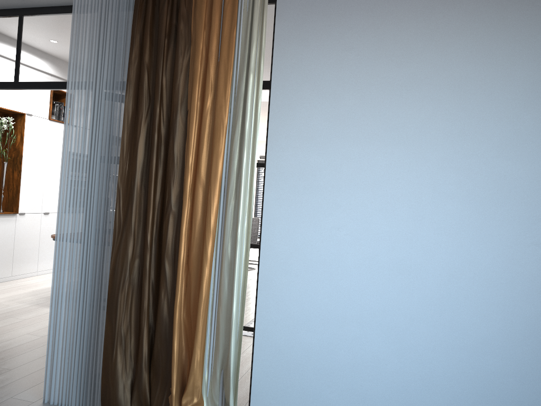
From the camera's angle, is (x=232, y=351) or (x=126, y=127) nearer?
(x=232, y=351)

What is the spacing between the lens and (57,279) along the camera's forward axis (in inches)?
119

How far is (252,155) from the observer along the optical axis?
8.86 ft

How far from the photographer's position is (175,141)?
2.77 meters

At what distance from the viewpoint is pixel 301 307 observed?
2.65 meters

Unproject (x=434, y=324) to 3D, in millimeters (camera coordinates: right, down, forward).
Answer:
(862, 701, 2460)

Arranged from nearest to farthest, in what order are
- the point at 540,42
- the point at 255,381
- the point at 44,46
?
1. the point at 540,42
2. the point at 255,381
3. the point at 44,46

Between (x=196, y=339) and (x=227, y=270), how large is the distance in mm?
416

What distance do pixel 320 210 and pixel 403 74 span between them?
0.86m

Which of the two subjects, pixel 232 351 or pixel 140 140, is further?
pixel 140 140

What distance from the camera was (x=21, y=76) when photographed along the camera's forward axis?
349 cm

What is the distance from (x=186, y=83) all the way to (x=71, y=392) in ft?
6.77

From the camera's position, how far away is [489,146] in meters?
2.42

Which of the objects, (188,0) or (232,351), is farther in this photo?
(188,0)

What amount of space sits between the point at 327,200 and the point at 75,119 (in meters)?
1.72

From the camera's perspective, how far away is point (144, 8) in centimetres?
286

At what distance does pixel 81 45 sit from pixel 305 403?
261cm

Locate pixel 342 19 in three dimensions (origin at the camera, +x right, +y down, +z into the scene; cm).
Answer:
(40, -96, 264)

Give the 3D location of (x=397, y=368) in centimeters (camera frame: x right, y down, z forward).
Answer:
(68, 95, 250)

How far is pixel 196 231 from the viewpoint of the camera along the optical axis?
2.73 m

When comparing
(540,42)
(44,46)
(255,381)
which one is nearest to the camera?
(540,42)

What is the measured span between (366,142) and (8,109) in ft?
18.6

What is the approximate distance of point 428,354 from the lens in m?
2.46
